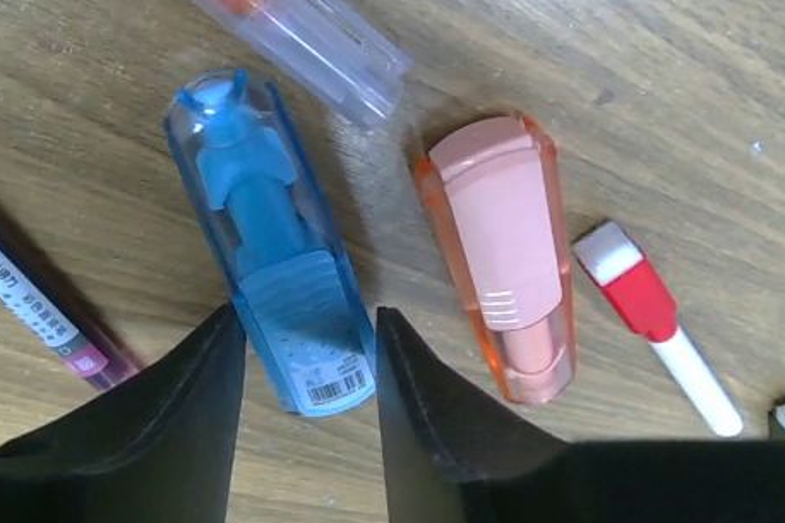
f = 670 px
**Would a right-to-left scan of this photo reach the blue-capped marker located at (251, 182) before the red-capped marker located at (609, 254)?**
no

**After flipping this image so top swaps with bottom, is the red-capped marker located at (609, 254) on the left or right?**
right

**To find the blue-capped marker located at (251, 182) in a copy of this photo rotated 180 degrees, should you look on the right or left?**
right

